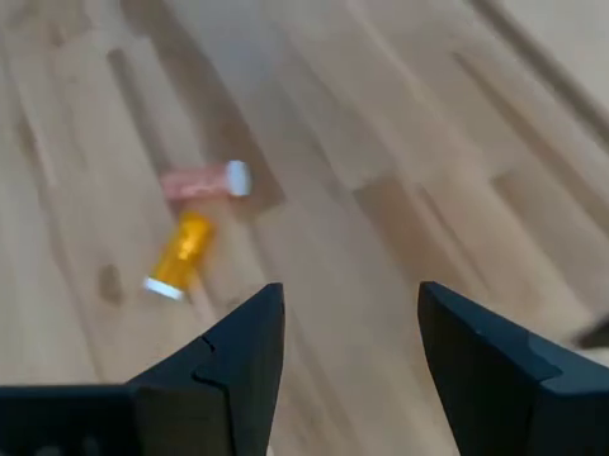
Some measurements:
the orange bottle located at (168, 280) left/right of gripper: left
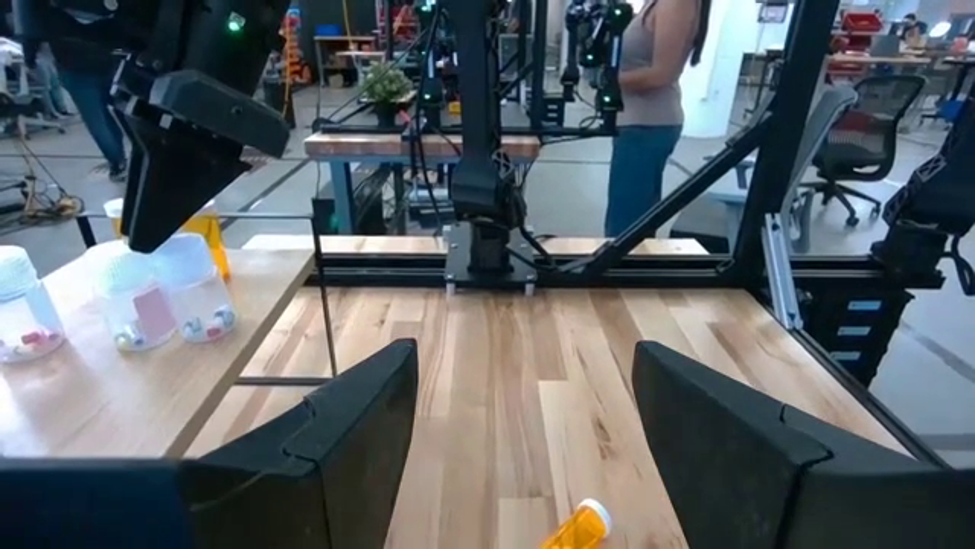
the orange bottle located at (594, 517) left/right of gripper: right
